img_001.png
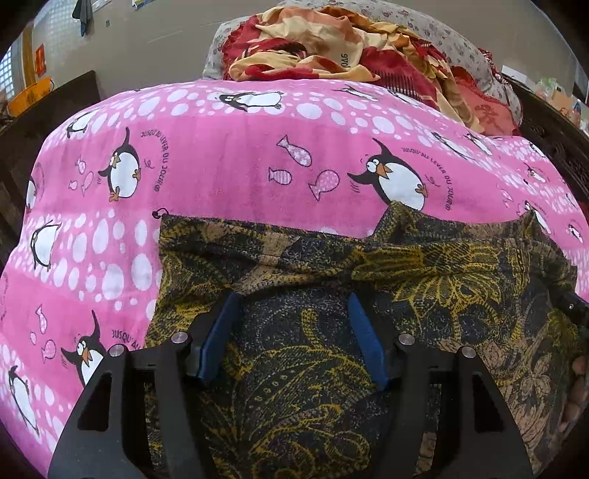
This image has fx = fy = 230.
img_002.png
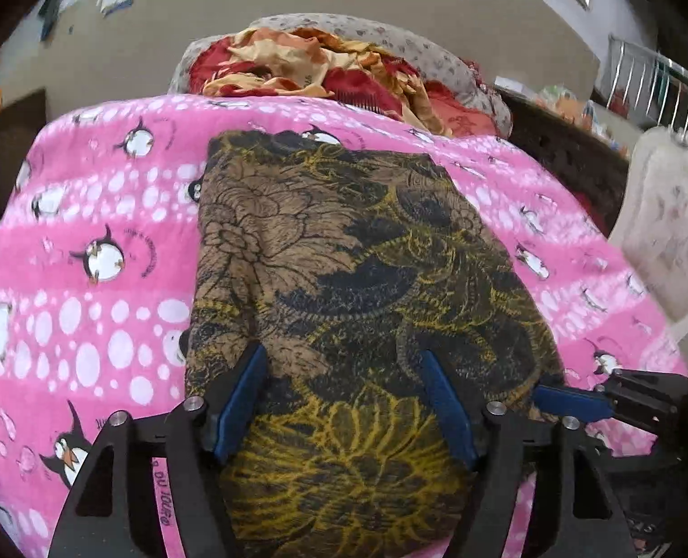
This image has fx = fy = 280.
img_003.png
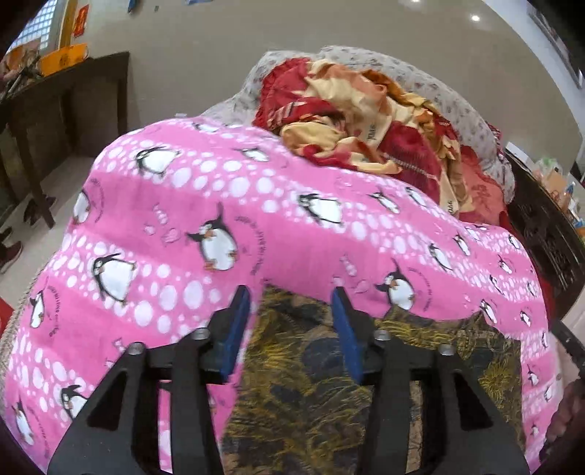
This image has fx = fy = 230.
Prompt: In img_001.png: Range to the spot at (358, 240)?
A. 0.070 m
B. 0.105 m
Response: B.

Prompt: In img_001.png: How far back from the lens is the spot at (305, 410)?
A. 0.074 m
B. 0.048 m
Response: A.

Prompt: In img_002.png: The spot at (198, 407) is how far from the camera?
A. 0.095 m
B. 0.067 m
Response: B.

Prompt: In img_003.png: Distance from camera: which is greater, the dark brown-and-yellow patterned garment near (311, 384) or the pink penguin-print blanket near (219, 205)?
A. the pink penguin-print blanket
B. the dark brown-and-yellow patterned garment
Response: A.

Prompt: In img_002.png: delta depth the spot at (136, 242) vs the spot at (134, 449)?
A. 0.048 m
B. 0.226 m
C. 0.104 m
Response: C.

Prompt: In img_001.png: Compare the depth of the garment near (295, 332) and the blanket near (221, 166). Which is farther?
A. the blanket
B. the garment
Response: A.

